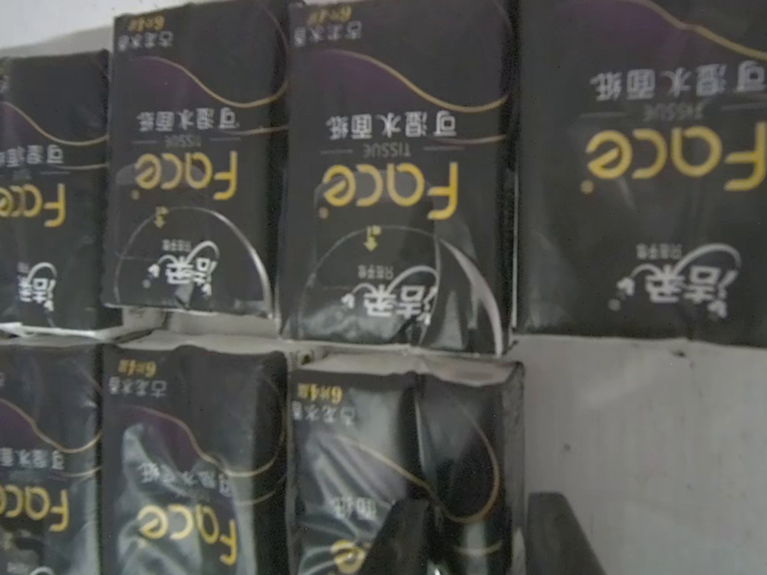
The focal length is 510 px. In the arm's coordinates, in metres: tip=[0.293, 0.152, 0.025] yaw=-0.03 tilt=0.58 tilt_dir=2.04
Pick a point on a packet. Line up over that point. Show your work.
Packet: at (667, 22)
Where the gripper would land: (459, 513)
Gap right in the image ≈ 0.035 m
Gap up in the image ≈ 0.078 m
Image right, in the arm's axes = (cos(yaw), sin(yaw)) = (cos(-0.03), sin(-0.03)) = (1.000, -0.030)
Image up, in the arm's axes = (-sin(yaw), cos(yaw)) = (0.030, 1.000)
Move = gap right × image right + gap up × image up = 0.035 × (1.000, -0.030) + 0.078 × (0.030, 1.000) = (0.037, 0.077) m
Target = tip + move = (0.293, 0.152) + (0.037, 0.077) = (0.330, 0.229) m
Distance to move = √(0.037² + 0.077²) = 0.085 m
Lined up to begin with (within 0.02 m)? 0.085 ≥ 0.02, so no
